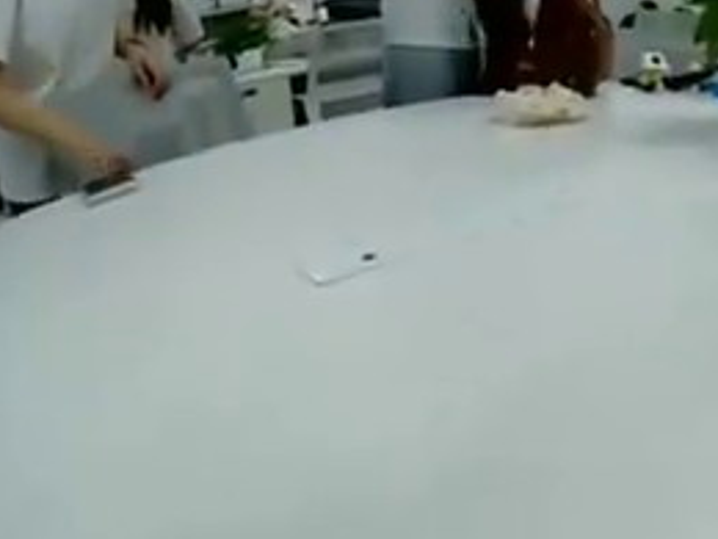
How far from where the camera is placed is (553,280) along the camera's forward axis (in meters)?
0.36

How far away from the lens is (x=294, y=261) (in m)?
0.45

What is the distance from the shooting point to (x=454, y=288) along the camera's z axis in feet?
1.20

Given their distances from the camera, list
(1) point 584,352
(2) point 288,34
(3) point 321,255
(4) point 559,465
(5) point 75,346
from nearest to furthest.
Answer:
(4) point 559,465 → (1) point 584,352 → (5) point 75,346 → (3) point 321,255 → (2) point 288,34

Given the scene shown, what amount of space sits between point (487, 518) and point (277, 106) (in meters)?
2.77

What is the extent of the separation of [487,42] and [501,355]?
3.229 feet

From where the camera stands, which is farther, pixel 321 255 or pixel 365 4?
pixel 365 4

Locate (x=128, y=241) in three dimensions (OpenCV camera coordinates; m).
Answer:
(-0.238, -0.034, 0.569)

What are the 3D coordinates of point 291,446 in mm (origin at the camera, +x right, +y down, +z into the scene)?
(-32, 77, 252)

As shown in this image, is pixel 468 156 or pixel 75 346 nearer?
pixel 75 346

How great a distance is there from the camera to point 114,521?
0.728 ft

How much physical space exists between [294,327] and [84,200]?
0.59 m

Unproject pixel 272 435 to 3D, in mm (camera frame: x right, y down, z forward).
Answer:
(-42, 75, 262)

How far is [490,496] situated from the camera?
20.6 cm

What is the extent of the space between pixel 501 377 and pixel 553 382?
2.6cm

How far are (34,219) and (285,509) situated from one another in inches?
29.27

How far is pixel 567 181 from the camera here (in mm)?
555

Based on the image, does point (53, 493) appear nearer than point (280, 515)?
No

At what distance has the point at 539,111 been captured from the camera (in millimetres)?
807

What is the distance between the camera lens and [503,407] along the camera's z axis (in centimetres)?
25.4

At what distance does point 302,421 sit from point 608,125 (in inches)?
28.42

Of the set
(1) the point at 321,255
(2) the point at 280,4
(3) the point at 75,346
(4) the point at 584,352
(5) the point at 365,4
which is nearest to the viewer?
(4) the point at 584,352

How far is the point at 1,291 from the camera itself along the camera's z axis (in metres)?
0.52
